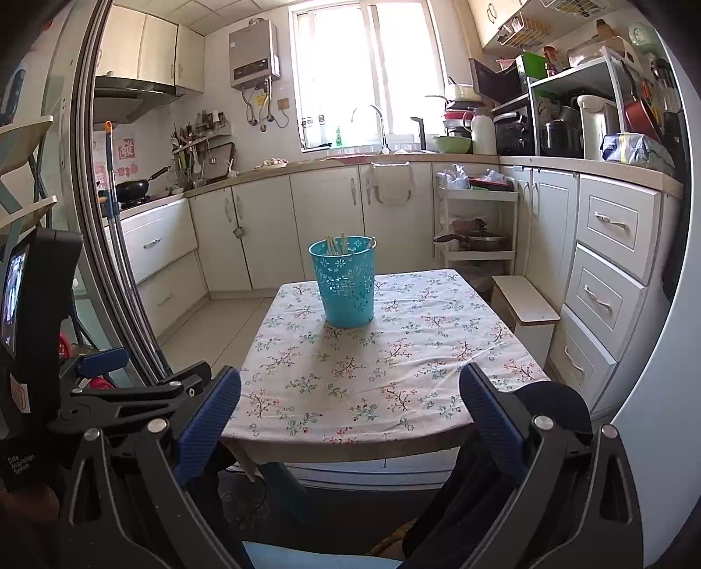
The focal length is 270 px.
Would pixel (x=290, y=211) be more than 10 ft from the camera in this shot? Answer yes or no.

no

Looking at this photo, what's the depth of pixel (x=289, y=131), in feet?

5.5

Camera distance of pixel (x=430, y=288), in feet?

2.2

